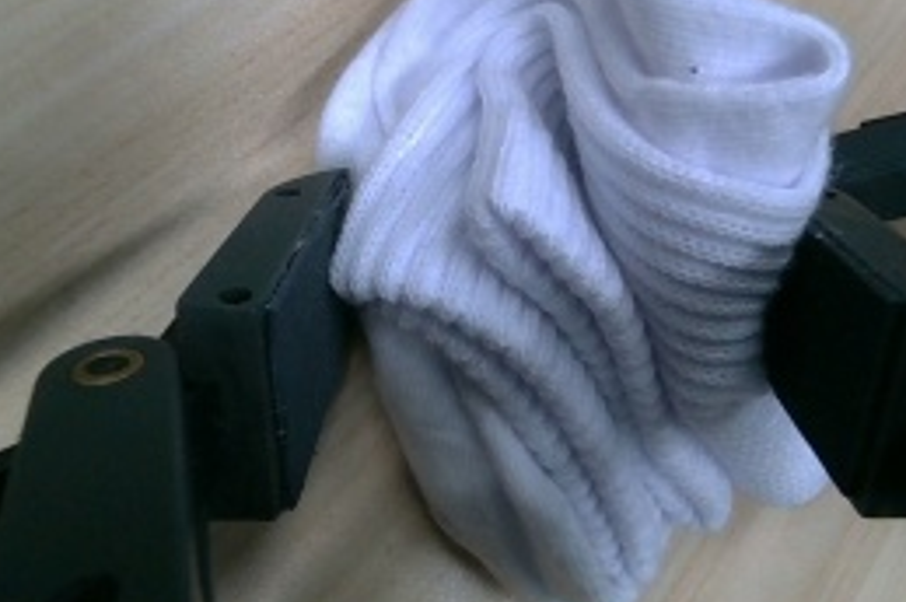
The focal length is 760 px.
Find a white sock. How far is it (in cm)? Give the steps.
Location: (596, 267)
Opposite edges: (342, 235), (789, 258)
Size in the image = √((789 − 342)² + (258 − 235)²) = 448 px
Real size ≈ 5.1 cm
Depth = focal length × real size ÷ size in the image = 760 × 5.1 ÷ 448 = 8.7 cm
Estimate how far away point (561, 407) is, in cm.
9.1
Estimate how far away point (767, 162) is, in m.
0.083
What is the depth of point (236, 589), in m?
0.095
